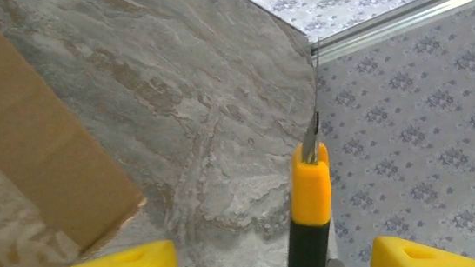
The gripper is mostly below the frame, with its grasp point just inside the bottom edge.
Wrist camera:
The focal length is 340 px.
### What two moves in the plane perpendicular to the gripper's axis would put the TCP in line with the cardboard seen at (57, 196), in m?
0.098 left and 0.024 down

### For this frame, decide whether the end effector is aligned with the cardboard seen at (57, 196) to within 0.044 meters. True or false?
False

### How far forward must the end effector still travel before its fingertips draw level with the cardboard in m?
0.057

